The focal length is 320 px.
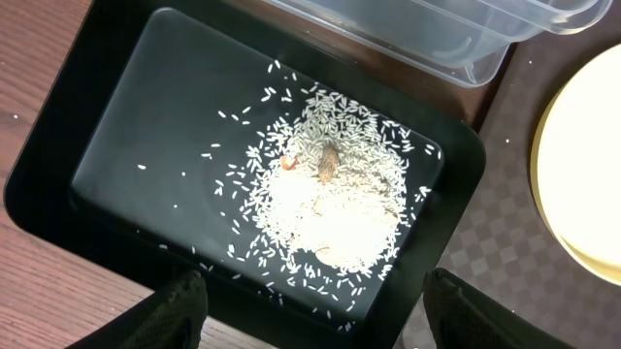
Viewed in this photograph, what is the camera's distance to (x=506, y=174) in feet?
0.80

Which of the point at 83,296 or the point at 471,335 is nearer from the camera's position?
the point at 471,335

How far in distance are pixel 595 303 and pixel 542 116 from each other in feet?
0.52

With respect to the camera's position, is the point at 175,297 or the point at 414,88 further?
the point at 414,88

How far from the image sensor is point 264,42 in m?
0.22

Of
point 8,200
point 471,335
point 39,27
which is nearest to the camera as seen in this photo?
point 471,335

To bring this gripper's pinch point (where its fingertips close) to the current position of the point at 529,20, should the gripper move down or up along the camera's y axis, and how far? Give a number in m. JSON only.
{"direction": "up", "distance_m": 0.104}

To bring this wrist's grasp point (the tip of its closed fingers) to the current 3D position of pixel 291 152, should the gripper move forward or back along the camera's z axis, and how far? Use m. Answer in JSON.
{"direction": "forward", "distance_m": 0.142}

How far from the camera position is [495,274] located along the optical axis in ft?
0.82

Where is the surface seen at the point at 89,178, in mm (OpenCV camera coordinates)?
(-168, 3, 235)

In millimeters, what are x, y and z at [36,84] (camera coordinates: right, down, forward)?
(-208, -68, 235)

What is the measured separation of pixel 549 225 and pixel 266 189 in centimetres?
22.2

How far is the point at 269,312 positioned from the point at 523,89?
25.9cm

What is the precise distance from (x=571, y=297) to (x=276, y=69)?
0.972 ft

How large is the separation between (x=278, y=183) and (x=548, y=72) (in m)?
0.23

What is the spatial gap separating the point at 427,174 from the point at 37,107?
0.988 ft

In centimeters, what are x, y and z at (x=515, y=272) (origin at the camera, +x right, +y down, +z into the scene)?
(16.2, 7.8, 24.9)

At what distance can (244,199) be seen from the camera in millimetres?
239

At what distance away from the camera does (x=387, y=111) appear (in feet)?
0.76

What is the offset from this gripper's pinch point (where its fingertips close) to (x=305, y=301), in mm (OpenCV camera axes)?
(-5, 64, 149)

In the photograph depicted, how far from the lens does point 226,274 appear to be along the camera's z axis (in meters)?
0.24

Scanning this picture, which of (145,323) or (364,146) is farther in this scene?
(364,146)

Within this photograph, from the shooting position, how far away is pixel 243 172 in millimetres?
238

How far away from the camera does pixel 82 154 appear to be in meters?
0.23

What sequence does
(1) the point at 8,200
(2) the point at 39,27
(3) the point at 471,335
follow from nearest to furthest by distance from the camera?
(3) the point at 471,335 < (1) the point at 8,200 < (2) the point at 39,27

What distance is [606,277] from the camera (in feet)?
0.81

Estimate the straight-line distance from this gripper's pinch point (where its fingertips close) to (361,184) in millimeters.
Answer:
151
